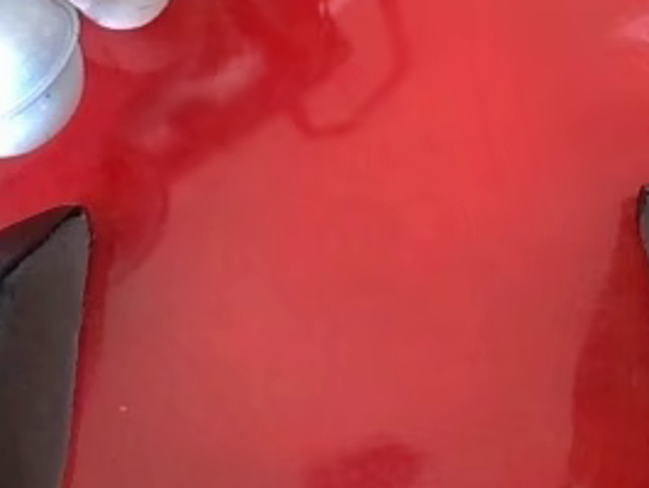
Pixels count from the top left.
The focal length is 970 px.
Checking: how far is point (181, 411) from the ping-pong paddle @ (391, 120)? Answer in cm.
5.1 centimeters
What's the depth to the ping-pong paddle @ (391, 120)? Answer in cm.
14.2 centimeters
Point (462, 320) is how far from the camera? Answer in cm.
13.0 centimeters
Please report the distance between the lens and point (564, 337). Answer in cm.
12.9 centimeters
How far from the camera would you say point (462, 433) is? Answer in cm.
12.6 centimeters
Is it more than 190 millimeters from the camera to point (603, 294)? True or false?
false
